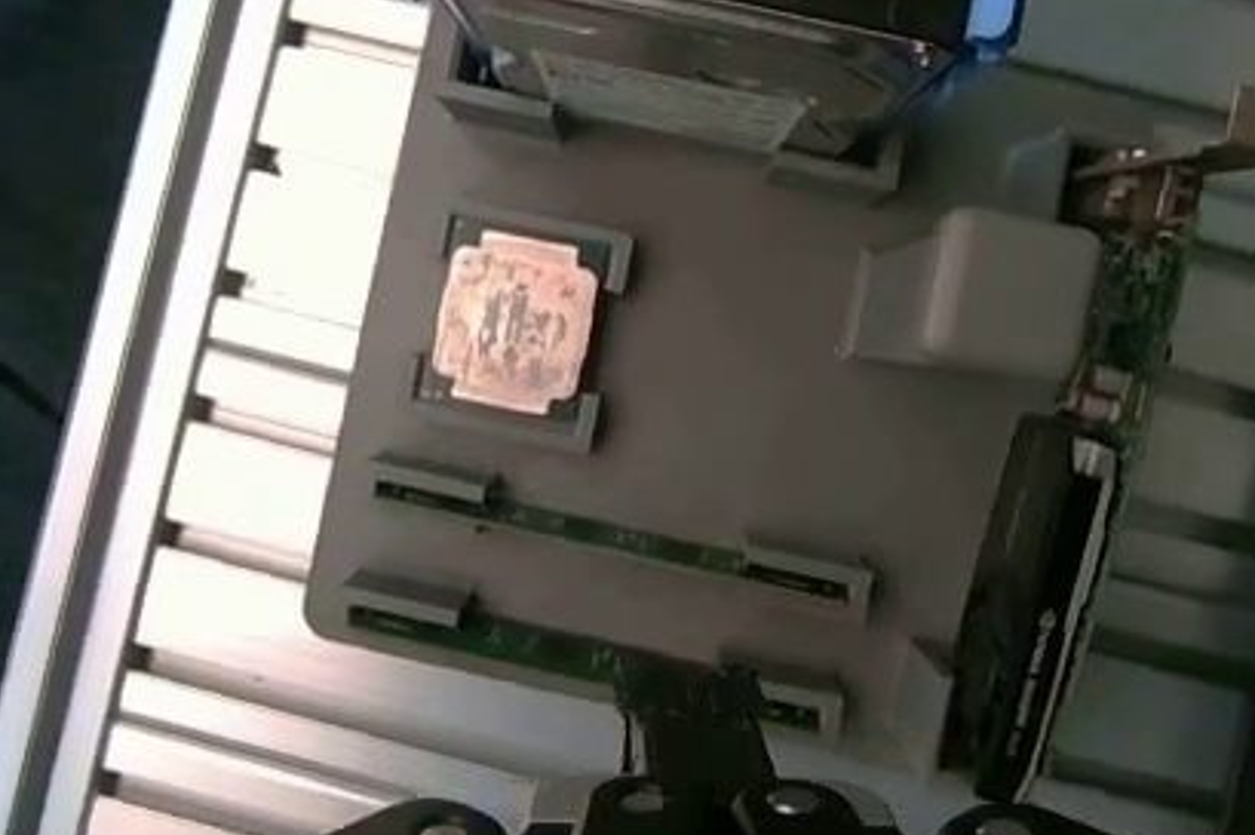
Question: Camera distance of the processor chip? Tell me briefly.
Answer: Looks like 34.6 cm.

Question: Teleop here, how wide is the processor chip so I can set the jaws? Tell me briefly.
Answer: About 4.3 cm across.

